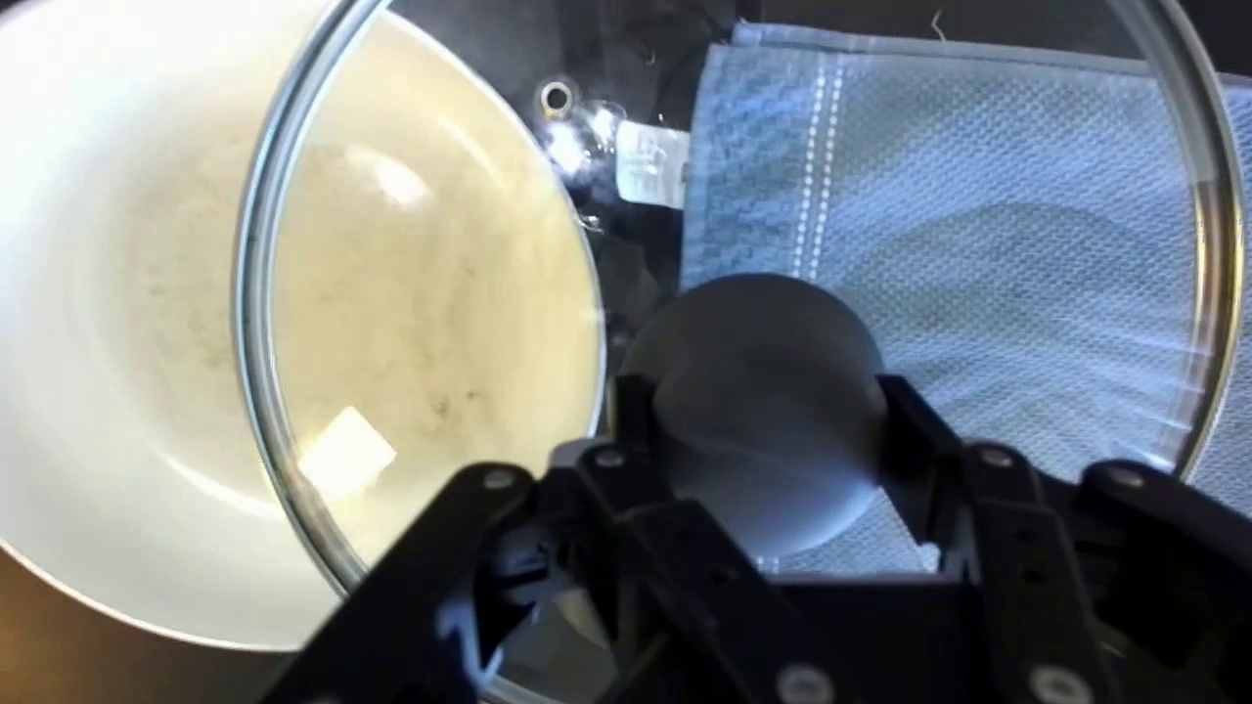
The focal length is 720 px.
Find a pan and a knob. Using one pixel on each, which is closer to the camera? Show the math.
Pan: pixel (126, 293), depth ~ 32.5 cm
Knob: pixel (758, 328), depth ~ 15.4 cm
Compare the depths: 15.4 < 32.5
Closer: knob
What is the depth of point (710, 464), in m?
0.147
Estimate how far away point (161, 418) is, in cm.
33.7
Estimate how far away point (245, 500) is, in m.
0.346
